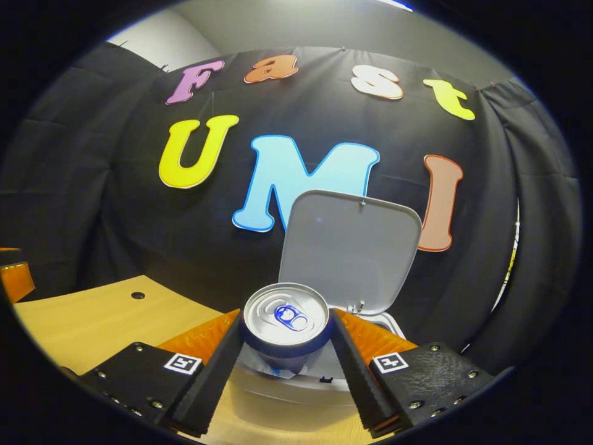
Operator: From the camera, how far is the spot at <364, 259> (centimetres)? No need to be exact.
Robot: 25 centimetres, roughly.
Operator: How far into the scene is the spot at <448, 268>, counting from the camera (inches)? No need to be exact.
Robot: Estimated at 18 inches.
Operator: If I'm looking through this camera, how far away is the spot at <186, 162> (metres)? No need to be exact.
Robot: 0.54 metres or so.
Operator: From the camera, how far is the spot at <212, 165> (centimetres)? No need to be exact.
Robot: 52 centimetres, roughly.
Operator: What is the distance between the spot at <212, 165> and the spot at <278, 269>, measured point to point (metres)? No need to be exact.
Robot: It's about 0.38 metres.
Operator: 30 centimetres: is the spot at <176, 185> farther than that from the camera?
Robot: yes
